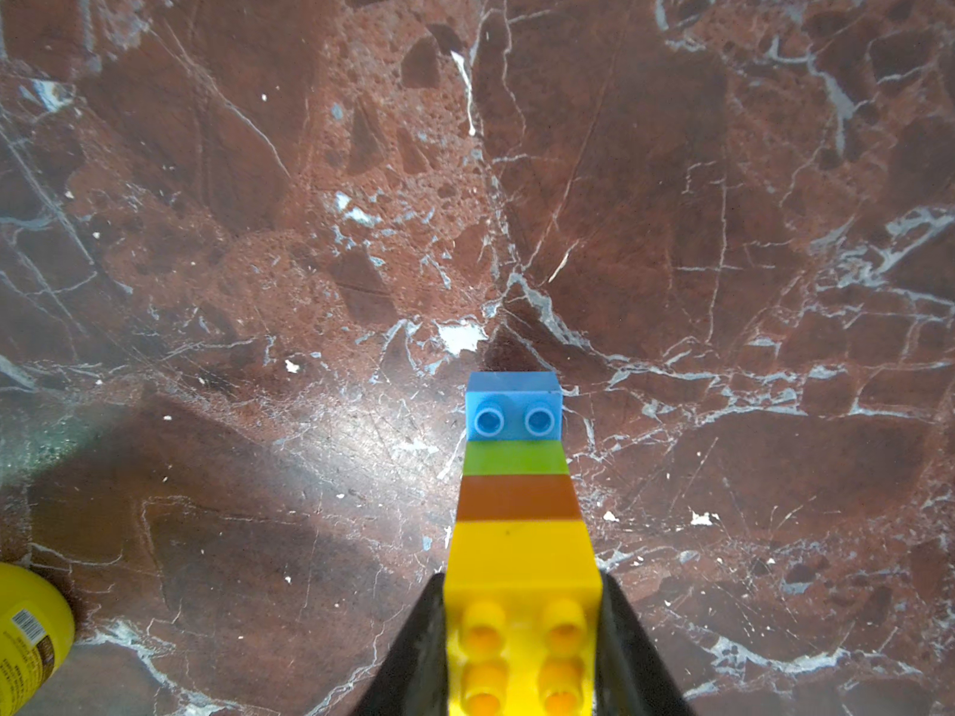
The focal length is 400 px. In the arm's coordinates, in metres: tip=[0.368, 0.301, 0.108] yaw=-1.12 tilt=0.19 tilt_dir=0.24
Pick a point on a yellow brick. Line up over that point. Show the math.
Yellow brick: pixel (521, 580)
Spot straight below the gripper: (522, 590)
Offset right in the picture ≈ -0.001 m
Offset up in the picture ≈ 0.014 m
Picture right, in the arm's axes = (cos(yaw), sin(yaw)) = (cos(-1.12), sin(-1.12)) = (0.436, -0.900)
Picture up, in the arm's axes = (-sin(yaw), cos(yaw)) = (0.900, 0.436)
Move = offset right * picture right + offset up * picture up = -0.001 * (0.436, -0.900) + 0.014 * (0.900, 0.436) = (0.012, 0.007) m
Goal = tip + move = (0.368, 0.301) + (0.012, 0.007) = (0.380, 0.308) m
Distance to move = sqrt(0.012^2 + 0.007^2) = 0.014 m
Lined up before moving (within 0.02 m)? 0.014 < 0.02, so yes
